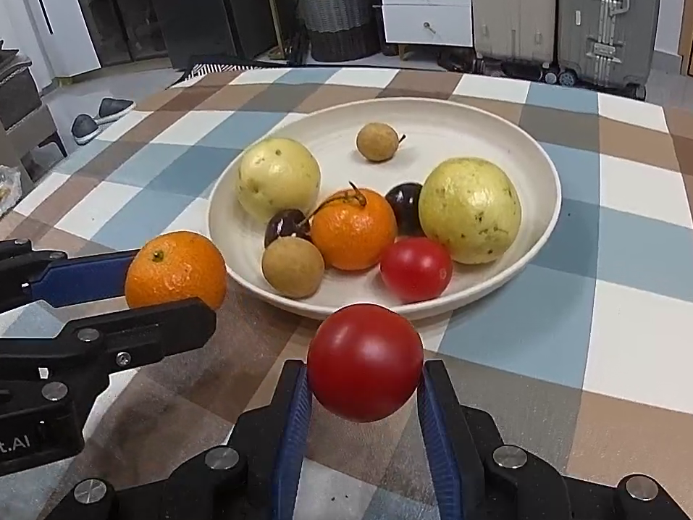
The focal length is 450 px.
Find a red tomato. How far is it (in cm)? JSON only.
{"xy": [363, 361], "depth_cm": 11.4}
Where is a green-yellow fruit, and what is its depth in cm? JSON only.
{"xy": [468, 205], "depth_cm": 20.7}
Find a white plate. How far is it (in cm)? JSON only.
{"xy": [440, 130], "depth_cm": 33.5}
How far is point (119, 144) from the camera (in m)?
0.45
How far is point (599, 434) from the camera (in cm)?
16.5
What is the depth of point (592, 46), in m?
1.37
